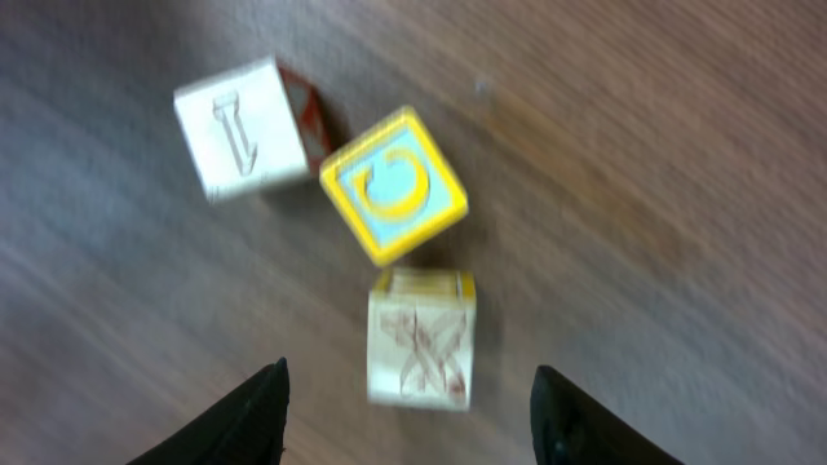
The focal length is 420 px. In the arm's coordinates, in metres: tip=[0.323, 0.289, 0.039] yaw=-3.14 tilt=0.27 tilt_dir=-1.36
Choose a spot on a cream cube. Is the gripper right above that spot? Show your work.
Cream cube: pixel (423, 299)
Spot straight below the gripper: (413, 349)
Error right in the image ≈ 0.003 m
Error up in the image ≈ 0.015 m
Image right, in the arm's axes = (cos(yaw), sin(yaw)) = (cos(-3.14), sin(-3.14)) = (-1.000, -0.002)
Image up, in the arm's axes = (-sin(yaw), cos(yaw)) = (0.002, -1.000)
Move = error right · image right + error up · image up = 0.003 · (-1.000, -0.002) + 0.015 · (0.002, -1.000) = (-0.003, -0.015) m
Target = tip + move = (0.323, 0.289) + (-0.003, -0.015) = (0.320, 0.274) m
Length of the move = √((-0.003)² + (-0.015)²) = 0.015 m
Lined up (within 0.02 m)? 0.015 < 0.02, so yes
